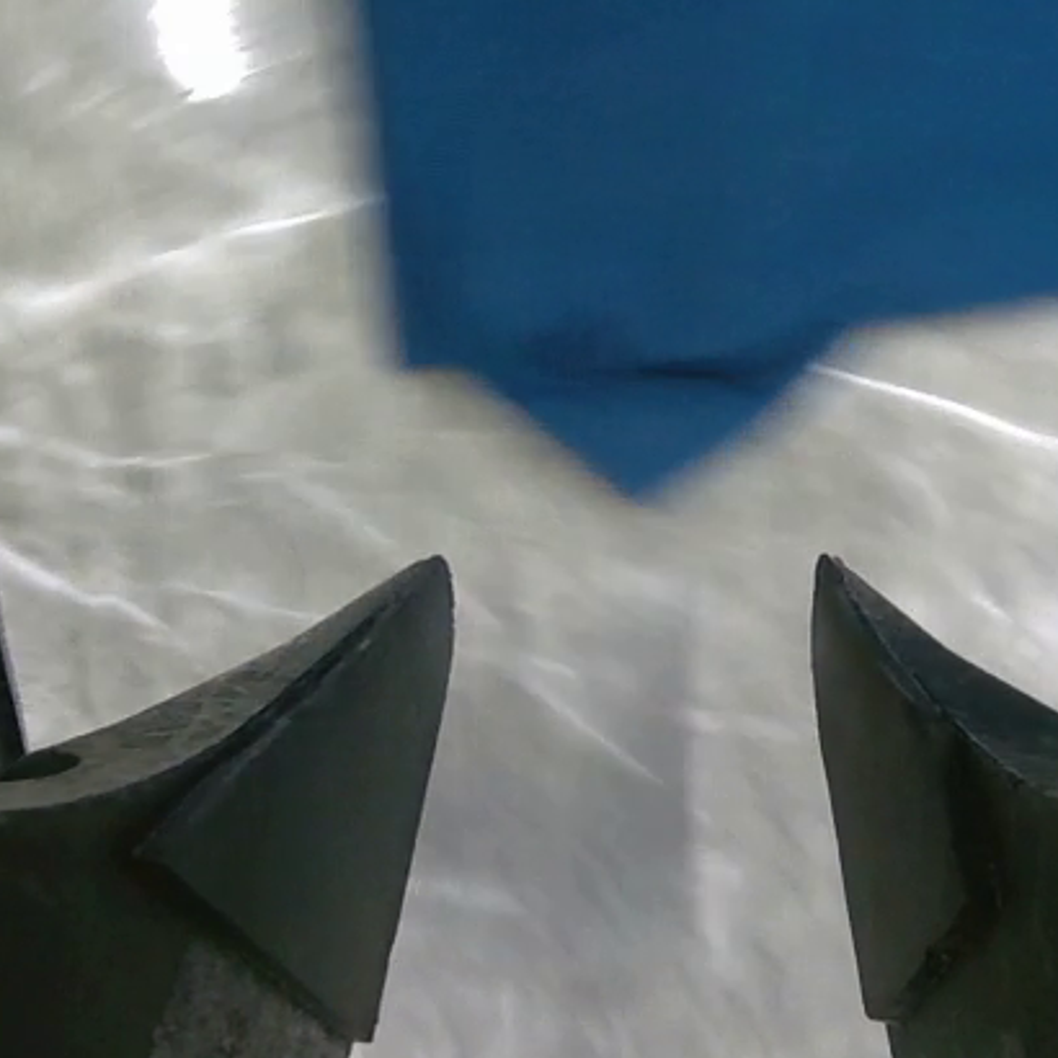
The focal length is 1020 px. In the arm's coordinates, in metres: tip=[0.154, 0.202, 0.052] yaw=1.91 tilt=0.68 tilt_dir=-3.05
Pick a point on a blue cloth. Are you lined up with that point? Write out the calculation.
Blue cloth: at (726, 107)
Going straight down, the gripper lands at: (588, 502)
Error right in the picture ~ 0.026 m
Error up in the picture ~ 0.073 m
Picture right, in the arm's axes = (cos(yaw), sin(yaw)) = (cos(1.91), sin(1.91)) = (-0.333, 0.943)
Picture up, in the arm's axes = (-sin(yaw), cos(yaw)) = (-0.943, -0.333)
Move = error right * picture right + error up * picture up = 0.026 * (-0.333, 0.943) + 0.073 * (-0.943, -0.333) = (-0.077, 0.000) m
Target = tip + move = (0.154, 0.202) + (-0.077, 0.000) = (0.077, 0.202) m
Distance to move = sqrt((-0.077)**2 + 0.000**2) = 0.077 m
Lined up (within 0.02 m)? 0.077 >= 0.02, so no
